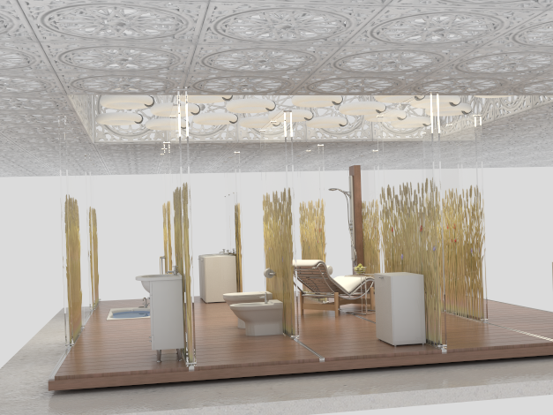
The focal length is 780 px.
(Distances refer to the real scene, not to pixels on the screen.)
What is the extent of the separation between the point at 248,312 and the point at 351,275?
241 centimetres

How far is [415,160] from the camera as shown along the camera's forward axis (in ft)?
27.1

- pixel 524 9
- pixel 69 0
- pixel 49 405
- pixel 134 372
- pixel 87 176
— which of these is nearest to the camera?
pixel 69 0

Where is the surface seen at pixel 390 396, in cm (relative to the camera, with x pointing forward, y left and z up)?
(659, -97, -160)

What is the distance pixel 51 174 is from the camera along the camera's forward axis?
19.8 meters

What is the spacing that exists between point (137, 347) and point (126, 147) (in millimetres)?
6078

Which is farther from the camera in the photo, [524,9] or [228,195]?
[228,195]

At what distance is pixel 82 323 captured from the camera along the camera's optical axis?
10279mm

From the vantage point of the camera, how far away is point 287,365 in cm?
739

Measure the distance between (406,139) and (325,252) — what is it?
4.54 meters

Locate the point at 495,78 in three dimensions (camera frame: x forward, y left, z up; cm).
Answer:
(836, -235, 139)

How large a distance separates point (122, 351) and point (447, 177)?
196 inches

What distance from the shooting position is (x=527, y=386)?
6811 millimetres

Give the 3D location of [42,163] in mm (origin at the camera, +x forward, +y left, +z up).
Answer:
(16792, 4953, 922)

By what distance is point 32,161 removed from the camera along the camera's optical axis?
52.9 ft

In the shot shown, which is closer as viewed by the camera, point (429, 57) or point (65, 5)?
point (65, 5)

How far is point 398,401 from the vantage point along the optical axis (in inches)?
260

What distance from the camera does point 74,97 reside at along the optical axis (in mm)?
9695

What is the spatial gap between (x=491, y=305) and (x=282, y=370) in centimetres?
519

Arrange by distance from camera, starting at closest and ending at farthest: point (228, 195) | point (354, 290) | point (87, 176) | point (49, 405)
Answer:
point (49, 405) → point (354, 290) → point (87, 176) → point (228, 195)

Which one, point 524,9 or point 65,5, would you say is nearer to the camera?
point 65,5

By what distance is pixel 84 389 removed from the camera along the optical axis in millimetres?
7240

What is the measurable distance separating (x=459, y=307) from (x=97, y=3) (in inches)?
267
